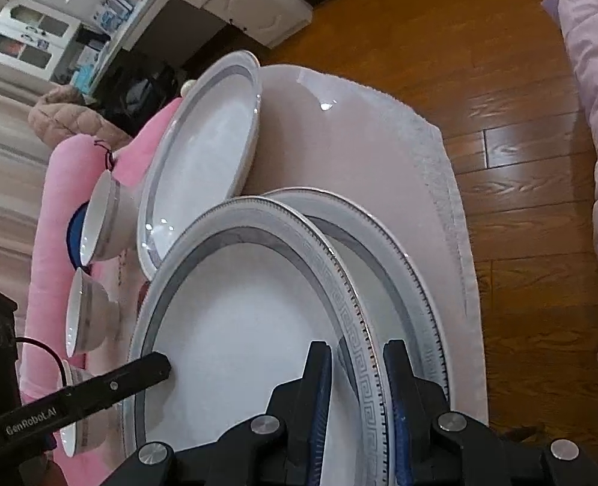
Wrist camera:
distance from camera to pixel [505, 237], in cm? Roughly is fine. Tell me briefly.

Roughly 68 cm from the viewpoint.

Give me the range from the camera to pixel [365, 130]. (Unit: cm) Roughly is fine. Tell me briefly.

About 18 cm.

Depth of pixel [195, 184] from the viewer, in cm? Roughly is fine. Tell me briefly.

29 cm.

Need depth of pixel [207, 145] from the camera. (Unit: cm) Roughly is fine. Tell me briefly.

30 cm, roughly.

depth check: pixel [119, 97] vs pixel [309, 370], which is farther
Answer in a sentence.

Pixel [119, 97], it's more distant.

